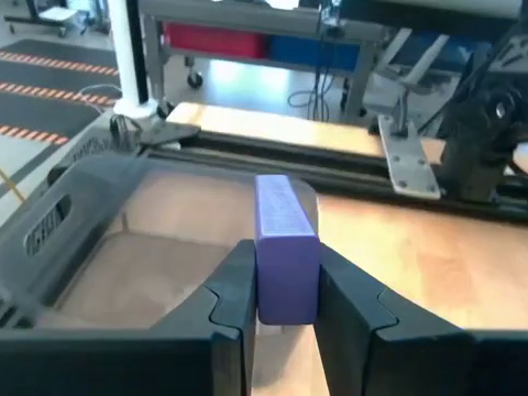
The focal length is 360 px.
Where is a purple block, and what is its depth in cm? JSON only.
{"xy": [285, 248], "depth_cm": 8.3}
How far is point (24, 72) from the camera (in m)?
2.703
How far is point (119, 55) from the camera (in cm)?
218.7
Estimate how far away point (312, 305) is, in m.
0.086
